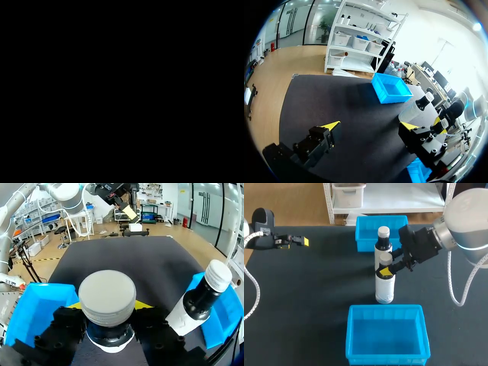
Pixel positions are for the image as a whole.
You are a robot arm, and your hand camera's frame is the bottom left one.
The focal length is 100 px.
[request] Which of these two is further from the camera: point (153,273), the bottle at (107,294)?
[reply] point (153,273)
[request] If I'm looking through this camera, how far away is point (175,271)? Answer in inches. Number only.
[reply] 14.5
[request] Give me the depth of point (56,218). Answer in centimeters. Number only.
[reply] 285.9
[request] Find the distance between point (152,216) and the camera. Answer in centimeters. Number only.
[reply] 338.1
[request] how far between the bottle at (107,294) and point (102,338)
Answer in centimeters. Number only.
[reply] 5.3
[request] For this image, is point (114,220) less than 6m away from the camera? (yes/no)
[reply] yes
